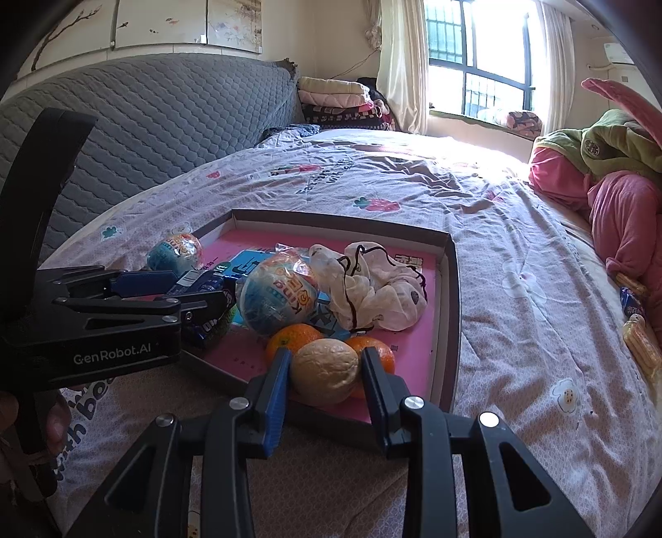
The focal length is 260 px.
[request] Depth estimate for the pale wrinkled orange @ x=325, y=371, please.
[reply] Close to 10.6 cm.
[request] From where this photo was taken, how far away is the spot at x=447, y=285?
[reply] Its depth is about 21.1 cm.
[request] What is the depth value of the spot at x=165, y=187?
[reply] Close to 57.1 cm.
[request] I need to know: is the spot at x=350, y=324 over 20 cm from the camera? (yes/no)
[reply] no
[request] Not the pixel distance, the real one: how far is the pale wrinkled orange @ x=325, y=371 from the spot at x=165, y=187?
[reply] It comes to 73.2 cm.
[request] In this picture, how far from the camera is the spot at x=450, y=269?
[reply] Somewhere near 21.9 cm.
